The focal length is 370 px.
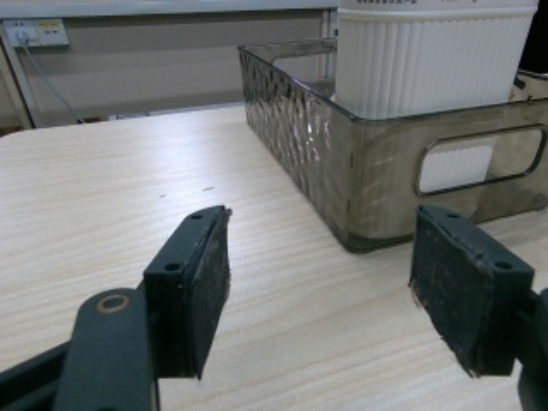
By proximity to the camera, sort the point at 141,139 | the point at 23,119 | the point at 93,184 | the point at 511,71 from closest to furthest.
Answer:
1. the point at 511,71
2. the point at 93,184
3. the point at 141,139
4. the point at 23,119

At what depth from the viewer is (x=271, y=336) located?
0.161 m

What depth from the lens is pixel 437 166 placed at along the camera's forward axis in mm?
196

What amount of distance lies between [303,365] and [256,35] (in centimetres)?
153.1

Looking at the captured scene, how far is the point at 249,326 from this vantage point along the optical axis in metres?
0.166

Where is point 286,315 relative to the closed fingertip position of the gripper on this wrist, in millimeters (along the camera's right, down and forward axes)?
(-9, 43, 58)

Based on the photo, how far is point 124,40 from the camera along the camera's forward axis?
135.6 centimetres

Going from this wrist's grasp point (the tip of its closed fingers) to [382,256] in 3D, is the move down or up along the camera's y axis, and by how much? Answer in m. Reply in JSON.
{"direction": "down", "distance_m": 0.021}

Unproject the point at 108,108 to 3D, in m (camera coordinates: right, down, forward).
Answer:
(-0.633, -0.372, 1.459)

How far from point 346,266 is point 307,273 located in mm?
22

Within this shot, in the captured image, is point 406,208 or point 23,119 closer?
point 406,208

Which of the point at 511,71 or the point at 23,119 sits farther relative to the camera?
the point at 23,119

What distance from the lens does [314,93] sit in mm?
212

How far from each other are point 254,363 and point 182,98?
1.508m

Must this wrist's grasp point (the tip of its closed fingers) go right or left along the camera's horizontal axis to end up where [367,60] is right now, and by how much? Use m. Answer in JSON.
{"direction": "right", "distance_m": 0.030}

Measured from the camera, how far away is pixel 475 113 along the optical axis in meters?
0.180

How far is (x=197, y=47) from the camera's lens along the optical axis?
1.443m

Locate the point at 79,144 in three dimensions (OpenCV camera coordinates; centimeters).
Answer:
(-18.4, -5.8, 36.2)

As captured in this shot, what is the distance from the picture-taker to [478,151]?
0.649 feet

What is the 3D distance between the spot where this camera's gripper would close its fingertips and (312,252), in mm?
99

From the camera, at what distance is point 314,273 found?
0.640 feet

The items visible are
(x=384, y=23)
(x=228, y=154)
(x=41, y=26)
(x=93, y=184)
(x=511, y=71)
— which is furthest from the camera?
(x=41, y=26)

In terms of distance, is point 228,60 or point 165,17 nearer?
point 165,17

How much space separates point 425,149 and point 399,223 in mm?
46

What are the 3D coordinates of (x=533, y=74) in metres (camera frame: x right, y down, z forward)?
(0.175, -0.088, 0.240)

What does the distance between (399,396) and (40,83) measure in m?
1.577

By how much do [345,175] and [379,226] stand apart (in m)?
0.037
